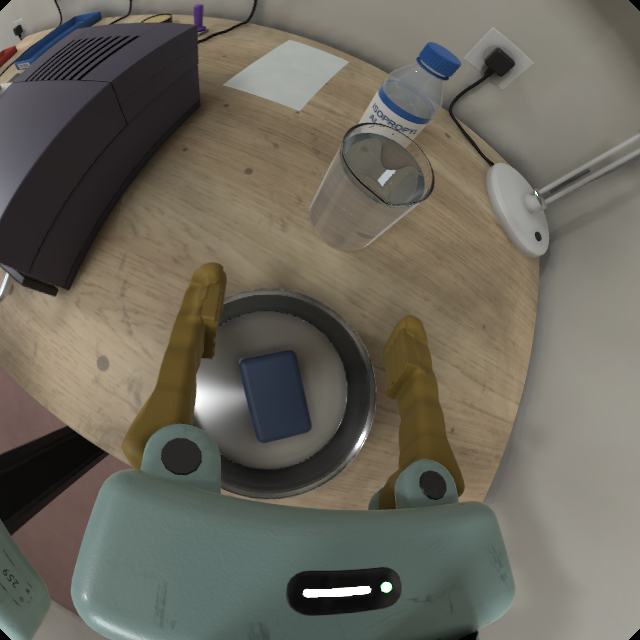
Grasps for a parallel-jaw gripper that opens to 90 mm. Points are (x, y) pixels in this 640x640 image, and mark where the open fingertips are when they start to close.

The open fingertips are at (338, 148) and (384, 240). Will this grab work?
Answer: Yes

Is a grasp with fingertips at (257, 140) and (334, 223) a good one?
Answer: No

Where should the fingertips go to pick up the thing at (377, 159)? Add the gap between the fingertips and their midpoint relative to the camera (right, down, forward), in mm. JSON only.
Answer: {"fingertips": [[320, 155], [410, 225]], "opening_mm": 90, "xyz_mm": [37, -102, 190]}

